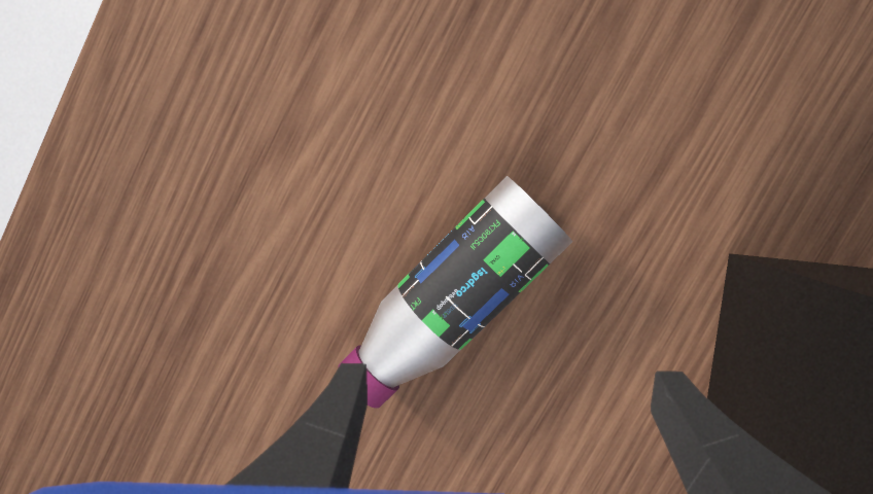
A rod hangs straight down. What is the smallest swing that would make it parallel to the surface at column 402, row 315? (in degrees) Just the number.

59

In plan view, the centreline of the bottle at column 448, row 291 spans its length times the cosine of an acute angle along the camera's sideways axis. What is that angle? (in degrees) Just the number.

45

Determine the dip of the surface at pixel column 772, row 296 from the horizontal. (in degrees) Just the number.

90

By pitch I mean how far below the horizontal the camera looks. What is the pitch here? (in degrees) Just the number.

83

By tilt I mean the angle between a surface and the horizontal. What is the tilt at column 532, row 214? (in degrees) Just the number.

6

